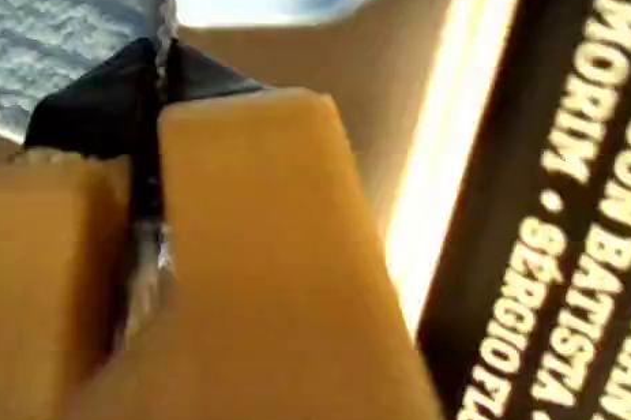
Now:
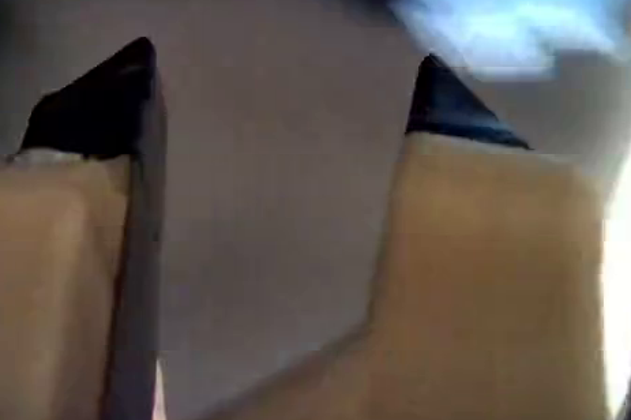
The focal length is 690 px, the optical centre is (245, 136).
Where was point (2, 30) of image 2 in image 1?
out of view
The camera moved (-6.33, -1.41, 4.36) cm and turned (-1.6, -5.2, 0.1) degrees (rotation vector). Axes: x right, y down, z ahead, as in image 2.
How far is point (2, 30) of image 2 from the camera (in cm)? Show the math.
In image 1: out of view, so can't triangulate
Estimated depth ~ 14.5 cm
